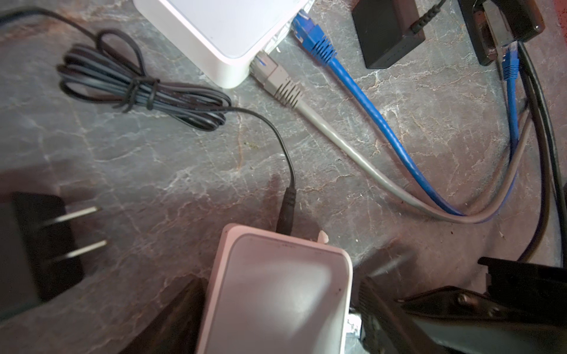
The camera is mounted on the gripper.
[request] If this scene were split into depth-ordered layers for compositing, would the layer for the plug at (52, 270) sit above the layer for the black power adapter at (388, 22)?
A. no
B. yes
[reply] B. yes
[request] Drawing a vertical divider line midway between the plug at (52, 270) and the black power adapter at (388, 22), which side of it is the plug at (52, 270) on, right or left?
A. right
B. left
[reply] B. left
[request] Taking leftward in the camera view as positive, is the sideways position of the black power adapter at (388, 22) minus that of the gripper negative or positive?
A. positive
B. negative
[reply] B. negative
[request] In a top-bottom mirrored copy of this photo, which side shows the plug at (52, 270), right or left?
A. left
B. right
[reply] A. left
[request] If this image were a map with north pointing down, which of the plug at (52, 270) or the black power adapter at (388, 22) would lie further north?
A. the plug
B. the black power adapter
[reply] A. the plug
